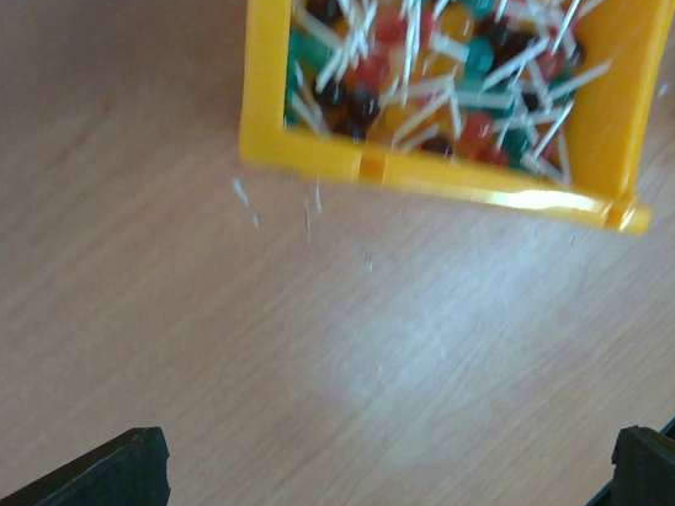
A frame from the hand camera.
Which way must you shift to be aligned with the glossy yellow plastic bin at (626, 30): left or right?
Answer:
right
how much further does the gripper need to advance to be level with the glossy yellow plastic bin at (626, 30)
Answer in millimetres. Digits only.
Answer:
156
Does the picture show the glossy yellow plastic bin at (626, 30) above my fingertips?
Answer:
yes
